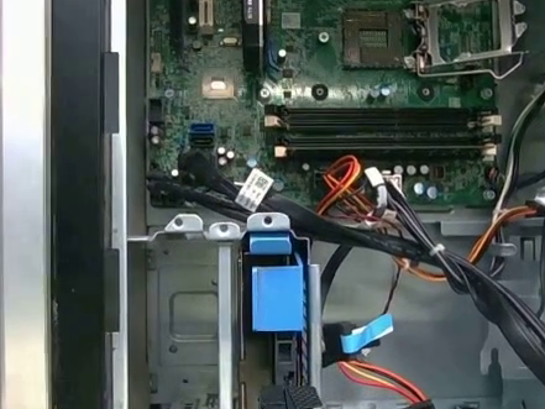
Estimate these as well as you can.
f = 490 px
(1) Could you estimate how much farther the point at 29,171 is from the camera than the point at 78,271? Reply in plain English.
Solution: The point at 29,171 is farther by 6.9 in.
(2) What's the distance to the point at 492,370 from the camera position? Reply in plain English.
Solution: 11.9 in, roughly.
(3) Camera-to-point at 455,58 range? Reply in plain English.
Solution: Roughly 13.8 in from the viewpoint.
